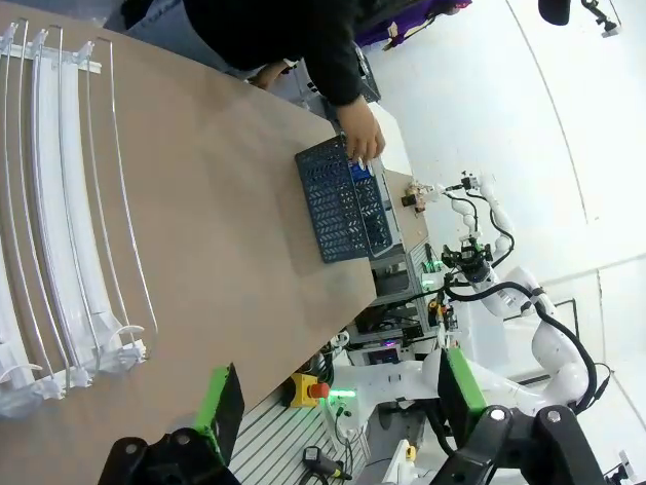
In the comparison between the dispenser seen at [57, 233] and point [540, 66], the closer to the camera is the dispenser seen at [57, 233].
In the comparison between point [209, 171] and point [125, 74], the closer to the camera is point [125, 74].
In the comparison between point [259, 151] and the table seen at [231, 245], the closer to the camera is the table seen at [231, 245].
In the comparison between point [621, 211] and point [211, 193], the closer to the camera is point [211, 193].
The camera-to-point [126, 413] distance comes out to 340 millimetres.
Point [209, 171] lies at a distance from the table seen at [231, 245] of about 125 millimetres.
